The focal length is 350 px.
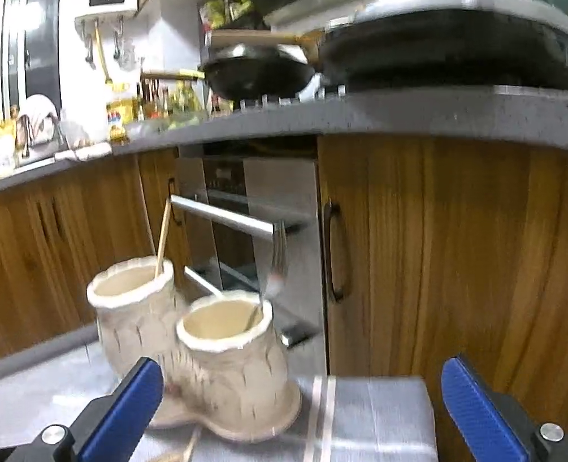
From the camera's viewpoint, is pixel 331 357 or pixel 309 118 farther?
pixel 331 357

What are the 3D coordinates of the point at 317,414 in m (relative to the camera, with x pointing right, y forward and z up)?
(0.032, 0.302, -0.176)

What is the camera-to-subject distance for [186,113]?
58.20 inches

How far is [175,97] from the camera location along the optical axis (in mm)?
1539

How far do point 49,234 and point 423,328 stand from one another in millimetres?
1312

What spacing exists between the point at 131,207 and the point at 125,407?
54.62 inches

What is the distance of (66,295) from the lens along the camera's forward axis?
120.3 cm

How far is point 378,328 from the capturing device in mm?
458

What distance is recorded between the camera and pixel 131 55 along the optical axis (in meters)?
1.612

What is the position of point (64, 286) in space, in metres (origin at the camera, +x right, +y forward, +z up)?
(-0.891, 1.194, -0.201)

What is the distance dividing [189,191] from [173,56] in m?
1.085

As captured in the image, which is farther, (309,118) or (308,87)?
(308,87)

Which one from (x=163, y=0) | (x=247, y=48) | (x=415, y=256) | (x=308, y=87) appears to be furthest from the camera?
(x=163, y=0)

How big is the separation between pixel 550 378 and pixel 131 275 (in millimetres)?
436

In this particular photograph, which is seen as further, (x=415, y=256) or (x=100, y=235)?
(x=100, y=235)

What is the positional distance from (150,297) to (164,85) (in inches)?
61.56

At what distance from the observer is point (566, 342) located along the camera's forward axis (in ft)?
0.776

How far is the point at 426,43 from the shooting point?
0.253 metres

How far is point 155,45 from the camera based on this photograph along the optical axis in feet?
5.155

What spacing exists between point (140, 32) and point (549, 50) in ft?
6.493

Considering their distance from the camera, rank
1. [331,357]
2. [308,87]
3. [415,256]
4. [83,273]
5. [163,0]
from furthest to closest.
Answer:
[163,0], [83,273], [308,87], [331,357], [415,256]

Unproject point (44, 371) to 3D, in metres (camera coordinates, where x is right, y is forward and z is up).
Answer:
(-1.014, 1.112, -0.551)

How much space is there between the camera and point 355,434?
272 millimetres
